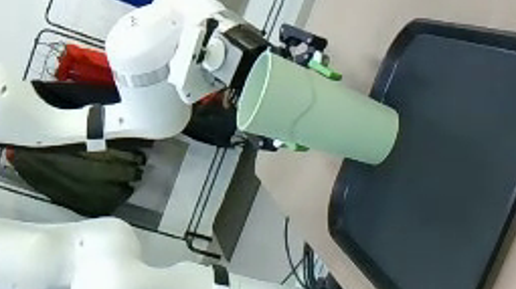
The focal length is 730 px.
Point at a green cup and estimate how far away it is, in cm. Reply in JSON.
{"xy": [290, 104], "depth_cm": 72.2}
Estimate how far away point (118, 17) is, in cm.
421.8
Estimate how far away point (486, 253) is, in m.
0.54
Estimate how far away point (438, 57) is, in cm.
74.5
